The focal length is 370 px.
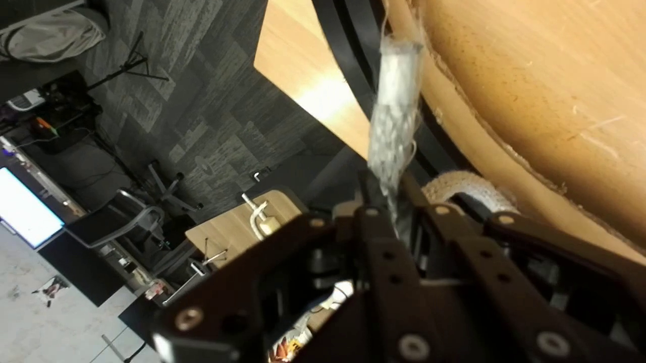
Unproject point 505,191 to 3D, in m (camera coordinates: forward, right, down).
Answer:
(0.388, 0.190, 0.009)

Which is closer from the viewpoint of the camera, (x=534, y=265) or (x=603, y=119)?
(x=534, y=265)

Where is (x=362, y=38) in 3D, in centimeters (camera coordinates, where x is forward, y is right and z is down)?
(35.2, 3.6, -13.9)

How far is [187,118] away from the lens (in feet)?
8.88

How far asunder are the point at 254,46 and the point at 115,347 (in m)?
3.97

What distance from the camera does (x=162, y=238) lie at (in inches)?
146.90

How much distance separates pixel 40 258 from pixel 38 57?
253.3 centimetres

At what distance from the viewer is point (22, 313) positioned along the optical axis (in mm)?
3745

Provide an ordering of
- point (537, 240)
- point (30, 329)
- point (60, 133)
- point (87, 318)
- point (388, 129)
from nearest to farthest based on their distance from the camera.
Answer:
point (537, 240)
point (388, 129)
point (60, 133)
point (30, 329)
point (87, 318)

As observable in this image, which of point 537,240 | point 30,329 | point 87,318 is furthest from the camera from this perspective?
point 87,318

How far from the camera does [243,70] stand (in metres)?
2.00

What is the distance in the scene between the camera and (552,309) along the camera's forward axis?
0.08m

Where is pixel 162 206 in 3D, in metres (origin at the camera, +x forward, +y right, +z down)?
(3.942, -1.718, 0.250)

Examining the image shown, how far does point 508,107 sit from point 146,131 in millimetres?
3433

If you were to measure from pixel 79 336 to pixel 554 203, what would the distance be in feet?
16.06

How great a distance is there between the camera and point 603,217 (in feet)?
1.33

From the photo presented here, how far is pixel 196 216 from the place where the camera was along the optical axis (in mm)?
3868

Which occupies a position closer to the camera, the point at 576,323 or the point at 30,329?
the point at 576,323

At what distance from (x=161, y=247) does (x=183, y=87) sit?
7.172 feet

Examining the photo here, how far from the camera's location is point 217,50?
6.590 feet

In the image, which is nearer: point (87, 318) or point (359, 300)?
point (359, 300)

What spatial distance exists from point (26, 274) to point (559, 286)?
16.198 ft

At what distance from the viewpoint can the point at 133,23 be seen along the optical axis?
232.1 centimetres
